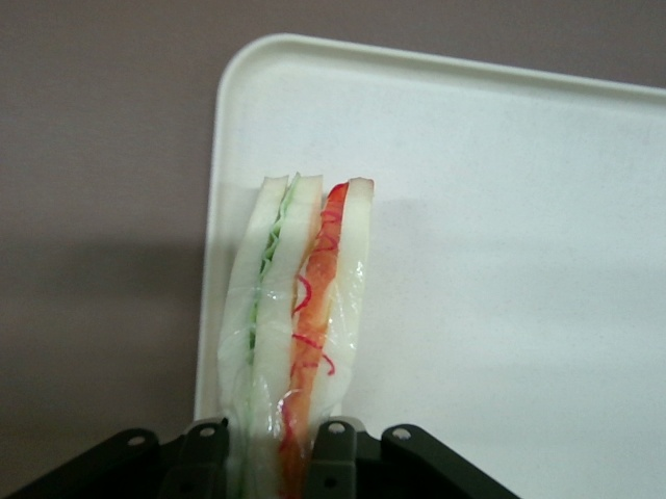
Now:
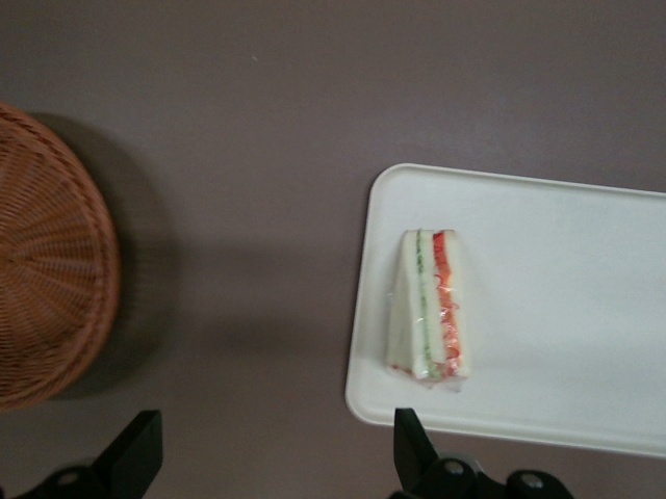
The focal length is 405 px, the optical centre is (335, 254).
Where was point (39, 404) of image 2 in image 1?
out of view
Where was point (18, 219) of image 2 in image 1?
out of view
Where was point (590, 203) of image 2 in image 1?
[620, 124]
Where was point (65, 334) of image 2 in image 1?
out of view
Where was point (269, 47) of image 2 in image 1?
out of view
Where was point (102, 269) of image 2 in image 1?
out of view
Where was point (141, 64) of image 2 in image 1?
out of view
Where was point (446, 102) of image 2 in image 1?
out of view
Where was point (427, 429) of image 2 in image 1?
out of view
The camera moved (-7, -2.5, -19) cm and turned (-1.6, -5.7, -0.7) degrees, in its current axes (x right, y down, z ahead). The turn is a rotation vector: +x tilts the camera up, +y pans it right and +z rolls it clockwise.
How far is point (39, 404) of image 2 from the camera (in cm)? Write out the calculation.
In image 1: out of view, so can't triangulate
Depth by eye ≈ 43.8 cm
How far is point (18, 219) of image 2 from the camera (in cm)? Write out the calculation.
In image 1: out of view, so can't triangulate
Depth by eye ≈ 39.5 cm
